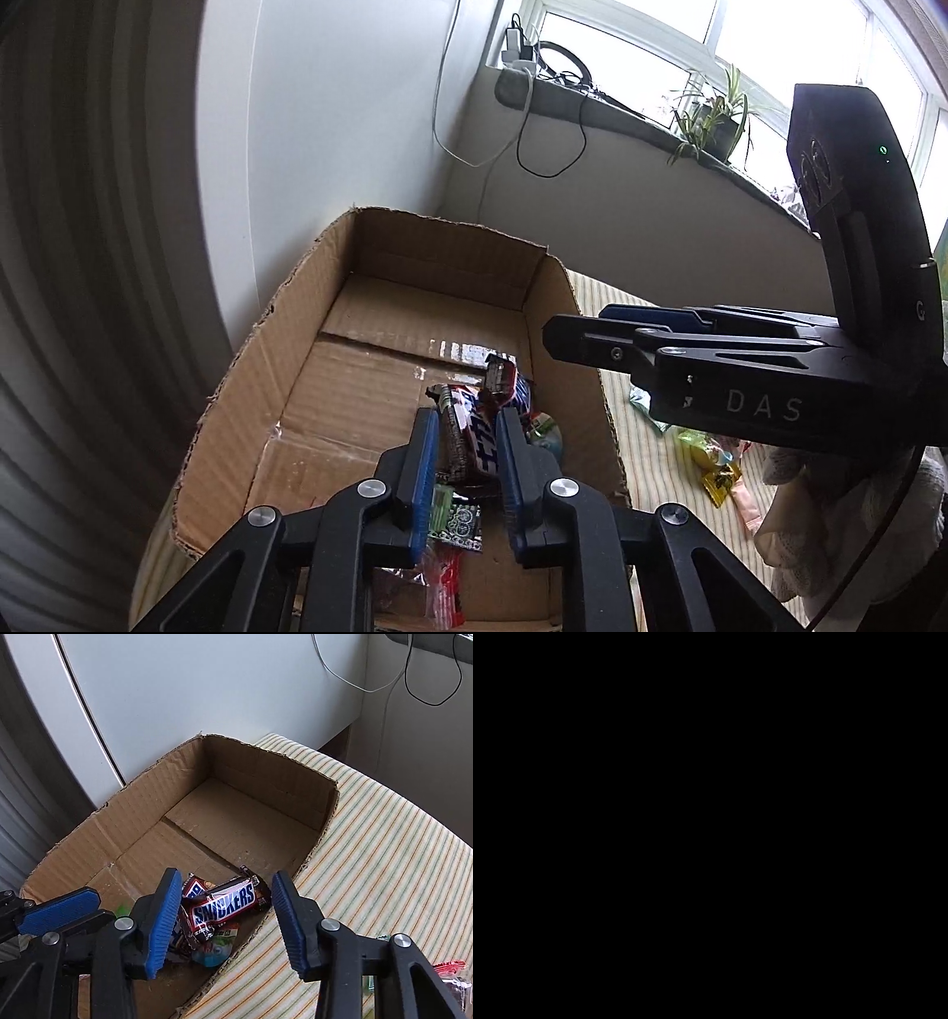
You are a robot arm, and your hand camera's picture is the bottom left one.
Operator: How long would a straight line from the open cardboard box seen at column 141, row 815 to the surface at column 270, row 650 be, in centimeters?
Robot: 26.6 cm
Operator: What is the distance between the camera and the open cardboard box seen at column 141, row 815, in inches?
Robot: 9.6 in
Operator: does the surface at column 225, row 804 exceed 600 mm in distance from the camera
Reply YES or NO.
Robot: NO
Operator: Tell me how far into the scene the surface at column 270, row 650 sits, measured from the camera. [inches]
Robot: 10.8 in
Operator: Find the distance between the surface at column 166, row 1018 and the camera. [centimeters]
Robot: 14.3 cm
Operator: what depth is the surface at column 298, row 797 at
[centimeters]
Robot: 23.1 cm
